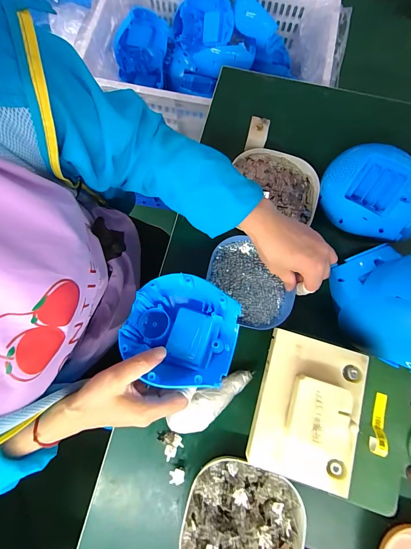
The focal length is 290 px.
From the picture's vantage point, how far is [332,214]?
16.81 inches

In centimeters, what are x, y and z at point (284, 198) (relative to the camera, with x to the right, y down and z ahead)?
(11.9, -11.8, 42.5)

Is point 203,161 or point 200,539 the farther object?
point 200,539

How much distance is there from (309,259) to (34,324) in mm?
297

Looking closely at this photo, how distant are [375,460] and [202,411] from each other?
20.7cm

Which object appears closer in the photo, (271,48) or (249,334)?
(249,334)

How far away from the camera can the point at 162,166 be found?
32.7 centimetres

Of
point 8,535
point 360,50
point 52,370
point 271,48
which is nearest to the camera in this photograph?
point 52,370

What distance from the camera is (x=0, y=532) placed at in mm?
1158

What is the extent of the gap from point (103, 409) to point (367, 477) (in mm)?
310

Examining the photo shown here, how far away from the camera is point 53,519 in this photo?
3.983ft

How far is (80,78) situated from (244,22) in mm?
581

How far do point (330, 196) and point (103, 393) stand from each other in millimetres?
393

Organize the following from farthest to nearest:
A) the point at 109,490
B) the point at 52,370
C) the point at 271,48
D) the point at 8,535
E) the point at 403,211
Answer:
the point at 8,535, the point at 109,490, the point at 271,48, the point at 403,211, the point at 52,370

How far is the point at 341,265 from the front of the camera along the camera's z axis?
42.3 cm

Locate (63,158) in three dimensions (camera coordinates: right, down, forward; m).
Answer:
(-0.149, -0.122, 0.279)

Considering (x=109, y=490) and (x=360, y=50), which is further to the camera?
(x=360, y=50)

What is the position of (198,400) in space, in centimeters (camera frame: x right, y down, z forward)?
(-1.0, 15.7, 39.5)

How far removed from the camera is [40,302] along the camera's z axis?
25.1 cm

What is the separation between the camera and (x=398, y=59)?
1356 mm

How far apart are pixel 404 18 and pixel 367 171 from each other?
1.698 m

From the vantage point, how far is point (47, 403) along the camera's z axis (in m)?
0.317

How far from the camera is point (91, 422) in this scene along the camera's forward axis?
13.11 inches
